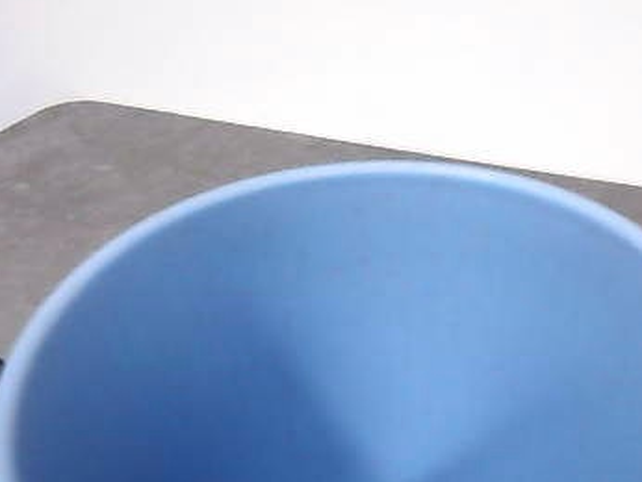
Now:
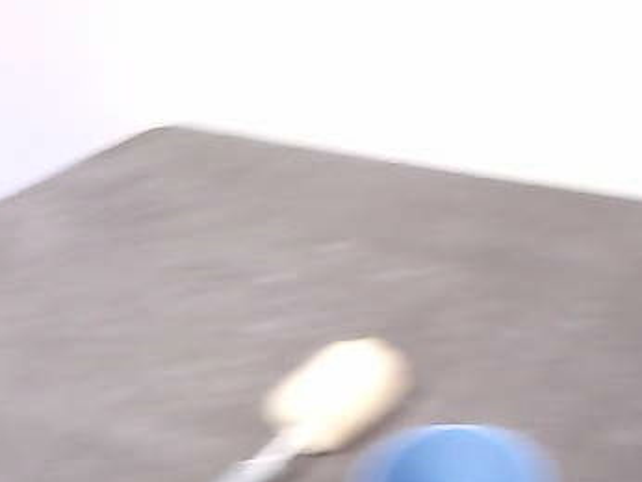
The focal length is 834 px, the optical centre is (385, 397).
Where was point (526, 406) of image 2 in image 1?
hidden
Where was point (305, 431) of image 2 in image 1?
hidden
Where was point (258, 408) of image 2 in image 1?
hidden
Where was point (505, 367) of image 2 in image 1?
hidden
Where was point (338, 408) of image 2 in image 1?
hidden
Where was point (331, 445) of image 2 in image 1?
hidden
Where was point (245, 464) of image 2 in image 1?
hidden
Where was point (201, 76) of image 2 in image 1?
[116, 50]
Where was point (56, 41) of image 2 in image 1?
out of view
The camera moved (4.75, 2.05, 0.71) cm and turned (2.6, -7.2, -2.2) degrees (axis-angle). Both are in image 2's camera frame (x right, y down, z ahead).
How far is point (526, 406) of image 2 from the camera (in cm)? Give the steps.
In image 1: hidden, so can't triangulate
Depth by eye ≈ 57.6 cm
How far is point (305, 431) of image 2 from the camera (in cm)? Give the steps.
In image 1: hidden, so can't triangulate
Depth by eye ≈ 54.0 cm
